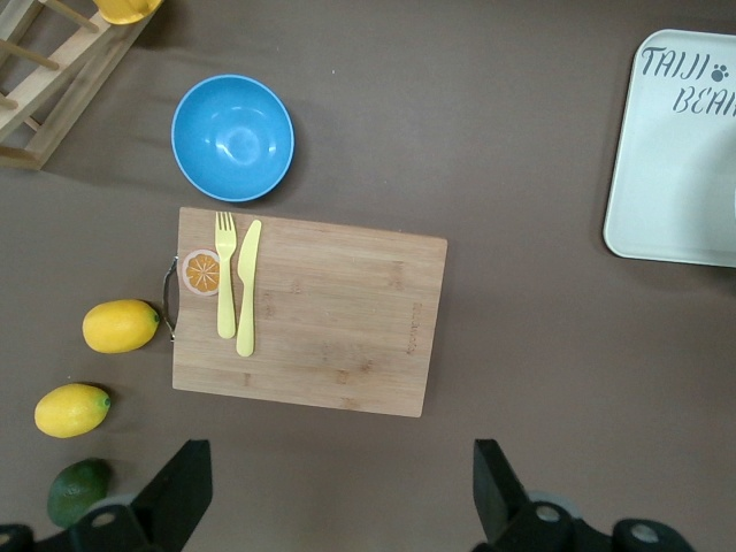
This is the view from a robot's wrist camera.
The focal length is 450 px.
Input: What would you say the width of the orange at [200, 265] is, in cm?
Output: 5 cm
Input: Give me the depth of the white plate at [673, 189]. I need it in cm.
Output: 55 cm
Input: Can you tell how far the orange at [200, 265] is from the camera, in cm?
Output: 55 cm
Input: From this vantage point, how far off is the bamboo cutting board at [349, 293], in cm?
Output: 56 cm
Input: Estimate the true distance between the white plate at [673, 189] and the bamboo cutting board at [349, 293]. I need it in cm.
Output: 43 cm
